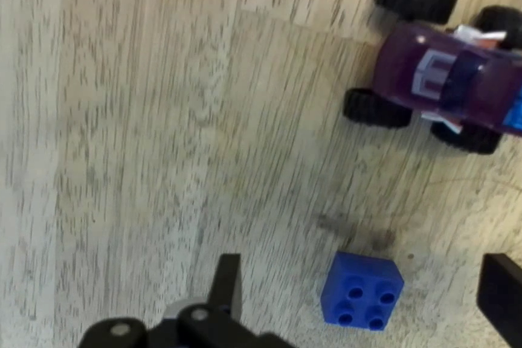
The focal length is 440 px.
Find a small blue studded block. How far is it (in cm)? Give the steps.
Location: (362, 290)
Opposite edges: (323, 285), (398, 298)
Size in pixels = √((398 - 323)² + (298 - 285)²) = 76 px
Real size ≈ 3.7 cm
Distance = focal length × real size / size in pixels = 440 × 3.7 / 76 = 21.4 cm
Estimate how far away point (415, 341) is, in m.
0.260
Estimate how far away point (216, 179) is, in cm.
20.3
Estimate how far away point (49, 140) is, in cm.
18.9
